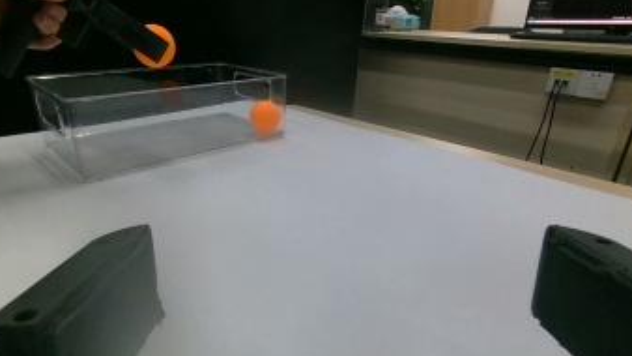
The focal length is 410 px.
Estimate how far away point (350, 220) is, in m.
0.325
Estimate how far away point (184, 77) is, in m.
0.581
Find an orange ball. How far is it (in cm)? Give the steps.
Location: (266, 111)
Edges: (254, 127), (277, 105)
Apparent span = √((277 - 254)² + (127 - 105)²) = 32 px
Real span ≈ 4.0 cm
Depth = focal length · real span / apparent span = 410 · 4.0 / 32 = 51.2 cm
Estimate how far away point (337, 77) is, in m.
1.297
